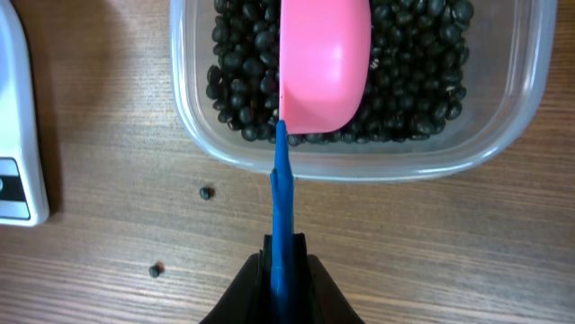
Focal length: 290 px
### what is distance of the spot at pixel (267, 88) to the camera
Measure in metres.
Roughly 0.158 m from the viewpoint.

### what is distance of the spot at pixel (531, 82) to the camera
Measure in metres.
Roughly 0.112 m from the viewpoint.

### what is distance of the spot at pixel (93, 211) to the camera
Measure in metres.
Roughly 0.252 m from the viewpoint.

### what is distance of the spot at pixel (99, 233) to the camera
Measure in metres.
Roughly 0.253 m from the viewpoint.

